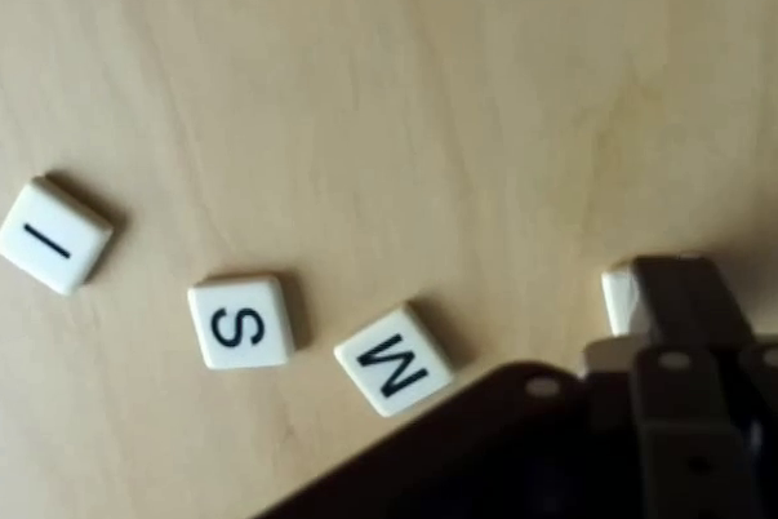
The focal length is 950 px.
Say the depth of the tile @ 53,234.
18.7 cm.
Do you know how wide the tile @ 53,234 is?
1.9 cm.
